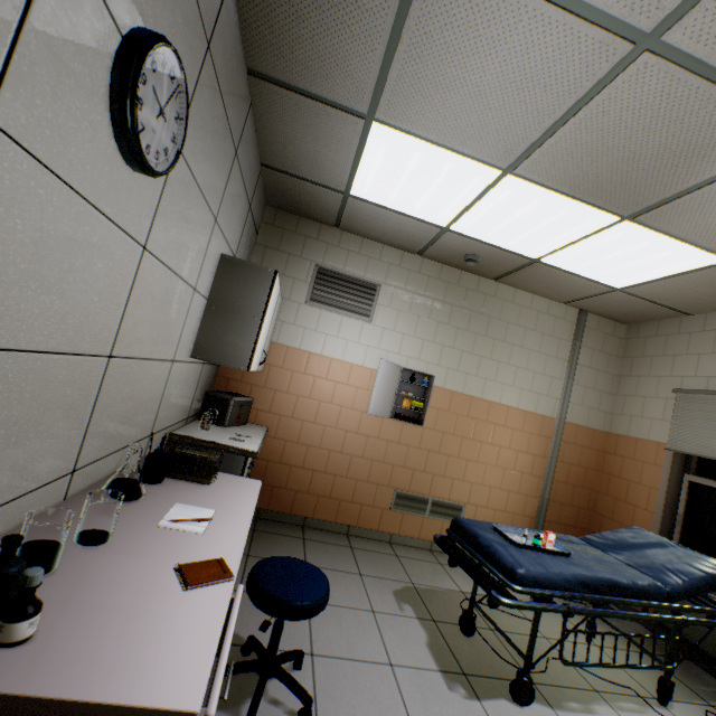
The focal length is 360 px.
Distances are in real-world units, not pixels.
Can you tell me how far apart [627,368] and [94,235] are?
5.50 m

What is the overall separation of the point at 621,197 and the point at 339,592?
11.6ft

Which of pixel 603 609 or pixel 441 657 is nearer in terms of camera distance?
pixel 603 609

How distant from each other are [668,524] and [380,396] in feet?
10.7

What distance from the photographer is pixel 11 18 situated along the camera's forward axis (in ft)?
2.44

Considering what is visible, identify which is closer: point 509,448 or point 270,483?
point 270,483

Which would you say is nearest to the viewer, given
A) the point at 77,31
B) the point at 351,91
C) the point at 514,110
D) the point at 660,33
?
the point at 77,31

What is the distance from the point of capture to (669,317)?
414 cm

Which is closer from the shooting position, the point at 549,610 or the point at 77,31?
the point at 77,31

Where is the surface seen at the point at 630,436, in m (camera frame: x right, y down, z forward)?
(3.26, 0.94, 4.29)

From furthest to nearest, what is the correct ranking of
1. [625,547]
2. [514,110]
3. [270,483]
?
[270,483] → [625,547] → [514,110]

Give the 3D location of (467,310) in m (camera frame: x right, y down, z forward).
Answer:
(1.32, -0.58, 4.34)

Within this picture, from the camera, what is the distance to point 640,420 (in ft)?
13.9

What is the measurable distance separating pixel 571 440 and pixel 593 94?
12.9ft

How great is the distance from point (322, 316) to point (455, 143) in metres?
2.18

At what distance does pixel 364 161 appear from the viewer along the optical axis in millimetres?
2762

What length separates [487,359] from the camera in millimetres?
4363

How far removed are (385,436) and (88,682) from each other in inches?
137

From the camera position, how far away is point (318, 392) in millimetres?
3980

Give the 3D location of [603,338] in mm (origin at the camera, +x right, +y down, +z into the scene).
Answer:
(3207, -256, 4676)

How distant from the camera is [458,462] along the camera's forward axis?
4246 millimetres

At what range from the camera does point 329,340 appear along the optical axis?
402 centimetres

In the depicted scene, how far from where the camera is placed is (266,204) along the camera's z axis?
12.9 feet
